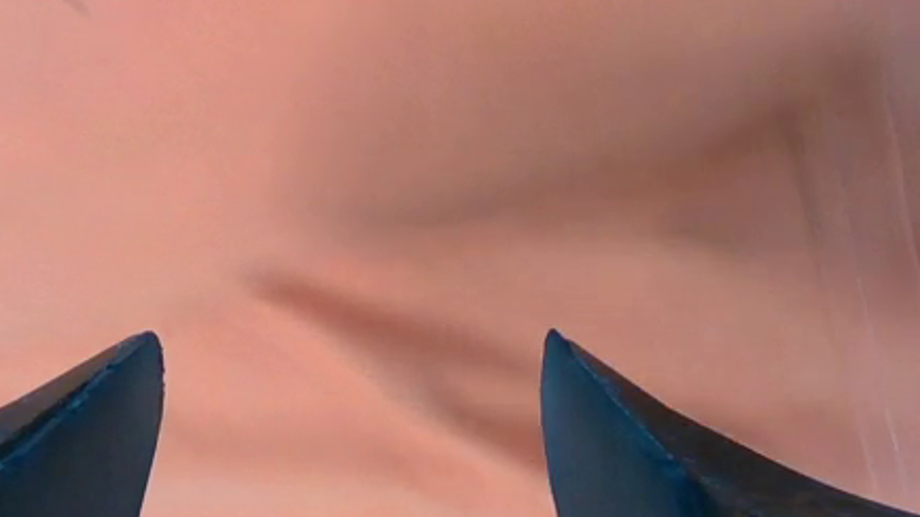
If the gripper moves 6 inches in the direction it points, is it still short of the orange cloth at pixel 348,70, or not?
No.
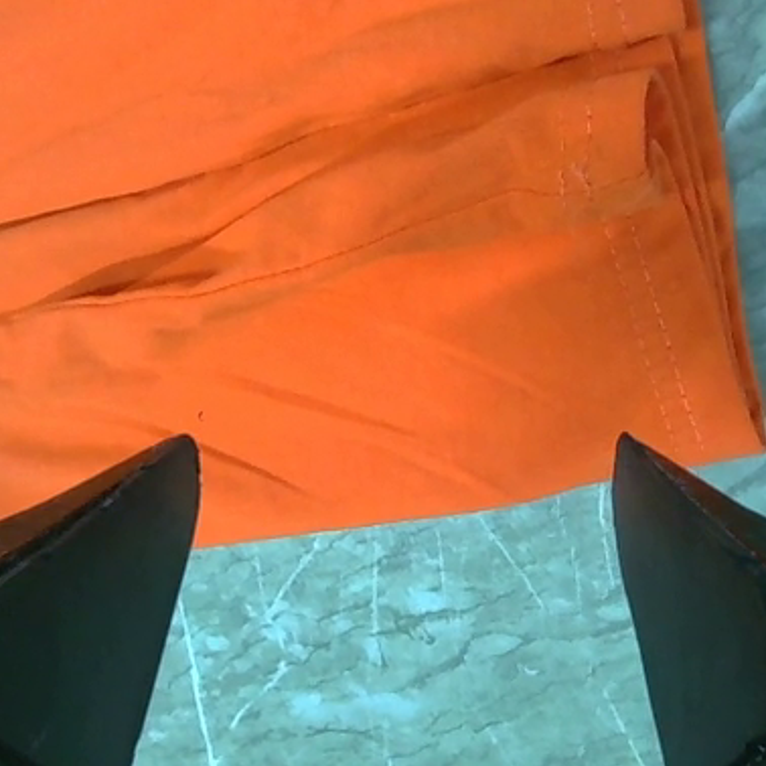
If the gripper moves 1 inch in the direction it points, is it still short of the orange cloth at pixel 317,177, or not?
Yes.
